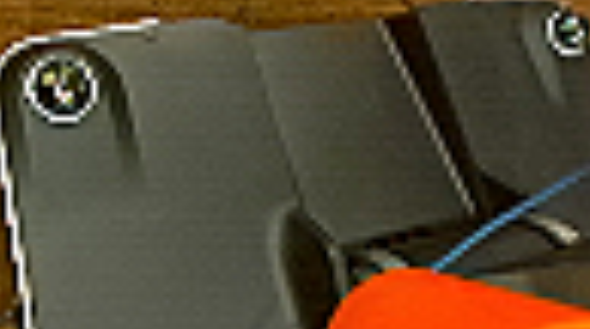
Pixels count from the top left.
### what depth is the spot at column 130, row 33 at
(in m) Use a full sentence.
The depth of the spot at column 130, row 33 is 0.475 metres.

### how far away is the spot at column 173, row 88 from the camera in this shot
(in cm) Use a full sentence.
Along the camera's viewing axis, the spot at column 173, row 88 is 46.9 centimetres out.

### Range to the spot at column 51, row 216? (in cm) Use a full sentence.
The spot at column 51, row 216 appears at a camera distance of 40.3 centimetres.

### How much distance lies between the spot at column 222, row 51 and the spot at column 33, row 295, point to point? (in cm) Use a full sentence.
The direct distance between the spot at column 222, row 51 and the spot at column 33, row 295 works out to 25.7 centimetres.

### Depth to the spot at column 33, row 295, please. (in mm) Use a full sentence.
Relative to the camera, the spot at column 33, row 295 sits at a depth of 379 millimetres.

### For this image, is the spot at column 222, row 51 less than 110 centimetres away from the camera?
yes

